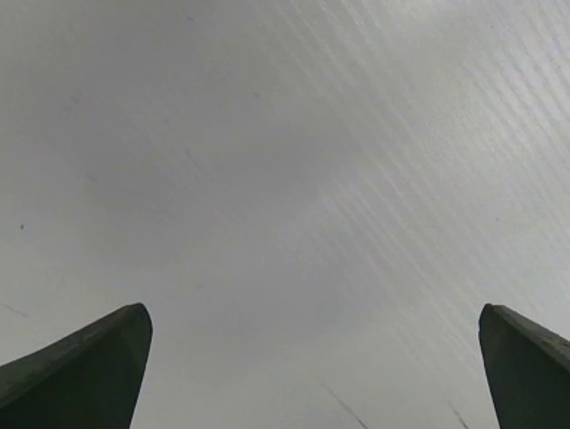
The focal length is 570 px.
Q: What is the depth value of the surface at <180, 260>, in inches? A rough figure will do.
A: Roughly 9in
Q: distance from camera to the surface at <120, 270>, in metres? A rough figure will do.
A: Roughly 0.24m
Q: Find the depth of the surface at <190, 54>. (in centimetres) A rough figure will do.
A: Roughly 20cm
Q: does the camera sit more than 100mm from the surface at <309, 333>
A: Yes
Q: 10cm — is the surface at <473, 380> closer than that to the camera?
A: No
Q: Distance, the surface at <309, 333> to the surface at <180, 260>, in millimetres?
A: Roughly 63mm
